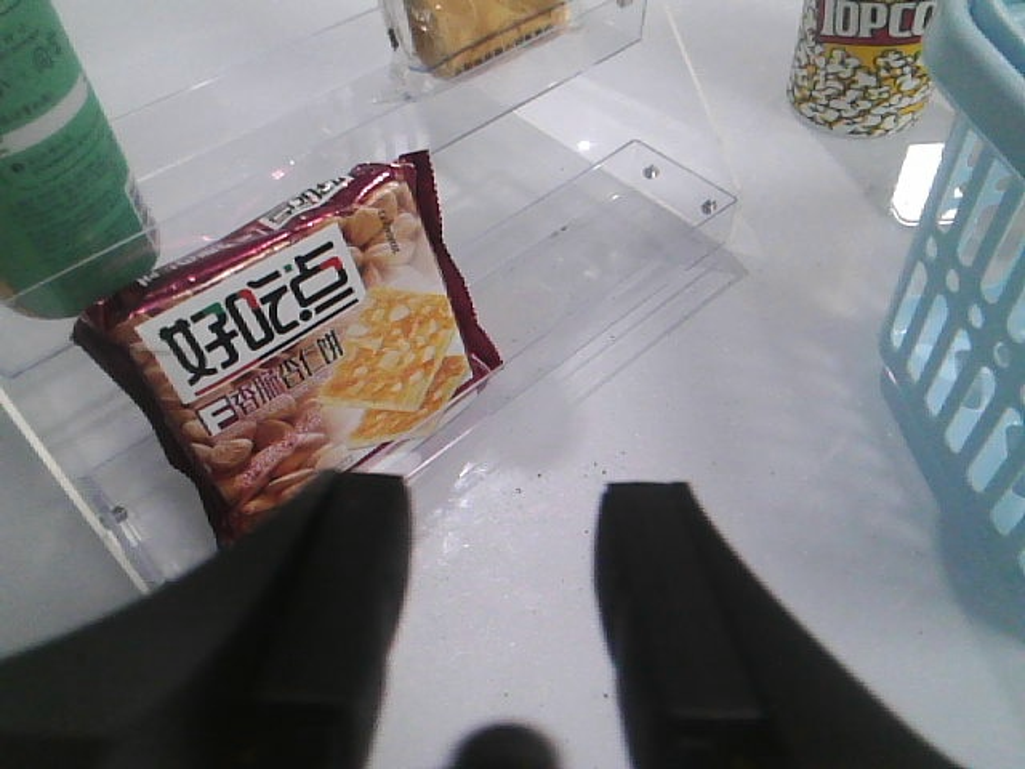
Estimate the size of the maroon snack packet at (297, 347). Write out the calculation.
True size: about 13.6 cm
Edges: (154, 426), (454, 263)
Size in pixels = sqrt((454 - 154)^2 + (426 - 263)^2) = 341 px
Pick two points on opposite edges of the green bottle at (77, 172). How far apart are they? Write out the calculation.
True size: about 8.8 cm
Edges: (77, 58), (77, 313)
Size in pixels = 313 - 58 = 255 px
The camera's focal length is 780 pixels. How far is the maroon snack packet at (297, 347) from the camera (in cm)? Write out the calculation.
Depth = focal length * true size / size in pixels = 780 * 13.6 / 341 = 31.1 cm
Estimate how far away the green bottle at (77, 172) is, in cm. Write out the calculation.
Depth = focal length * true size / size in pixels = 780 * 8.8 / 255 = 26.9 cm
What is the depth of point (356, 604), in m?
0.087
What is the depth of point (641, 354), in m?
0.413
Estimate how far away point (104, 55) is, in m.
0.615
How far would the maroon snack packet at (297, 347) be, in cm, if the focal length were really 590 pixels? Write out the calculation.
Depth = focal length * true size / size in pixels = 590 * 13.6 / 341 = 23.5 cm
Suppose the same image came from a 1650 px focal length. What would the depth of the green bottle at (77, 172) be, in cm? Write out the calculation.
Depth = focal length * true size / size in pixels = 1650 * 8.8 / 255 = 56.9 cm
